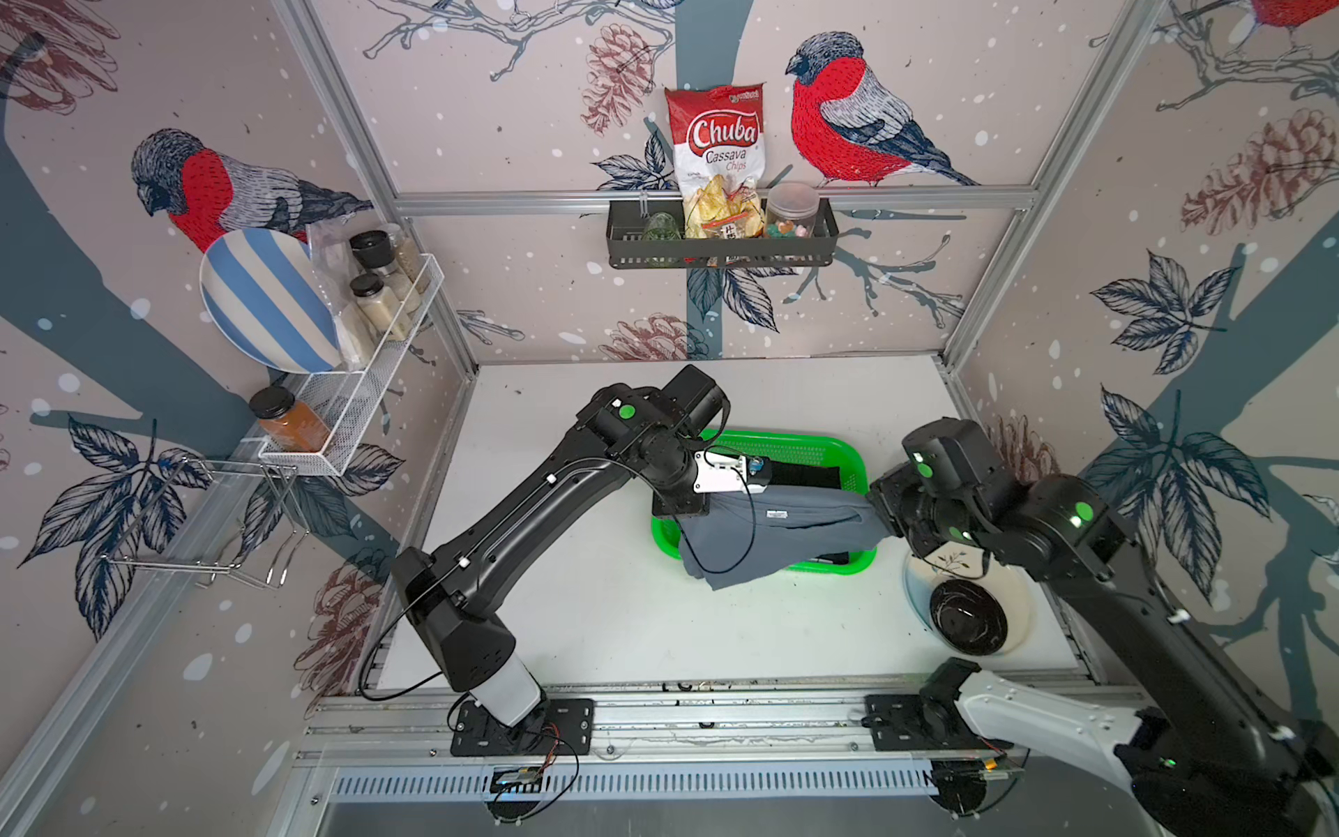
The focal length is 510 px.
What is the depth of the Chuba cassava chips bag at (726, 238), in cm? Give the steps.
Edges: (686, 239), (765, 238)
Real size ≈ 14.3 cm
Size in the image = √((765 - 686)² + (239 - 238)²) = 79 px
Distance = focal length · real size / size in the image = 510 · 14.3 / 79 = 92.3 cm
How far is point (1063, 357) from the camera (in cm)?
92.3
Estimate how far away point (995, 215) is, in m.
1.017
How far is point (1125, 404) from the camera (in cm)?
78.7
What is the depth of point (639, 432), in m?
0.468
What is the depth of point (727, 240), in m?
0.855
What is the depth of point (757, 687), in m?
0.803
